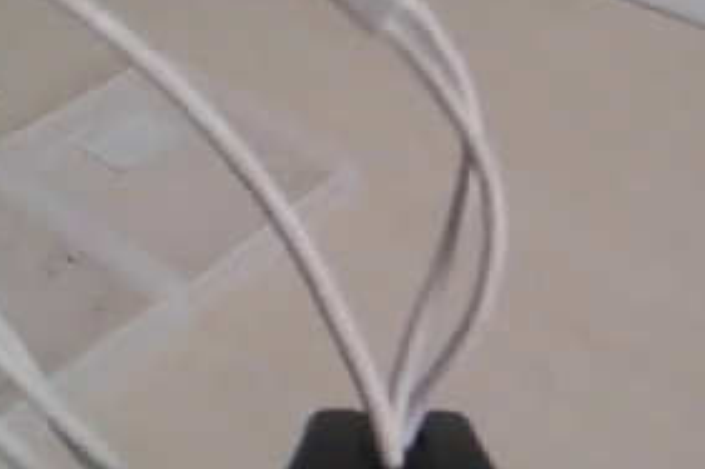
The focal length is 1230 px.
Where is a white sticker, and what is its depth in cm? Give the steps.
Pixel: (141, 136)
Endpoints: (104, 159), (169, 121)
Size in the image = √((169 - 104)² + (159 - 121)²) = 75 px
Physical size ≈ 3.3 cm
Depth = focal length · physical size / size in the image = 1230 · 3.3 / 75 = 54.1 cm
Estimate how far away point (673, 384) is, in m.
0.43
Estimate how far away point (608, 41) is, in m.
0.60
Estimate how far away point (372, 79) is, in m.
0.57
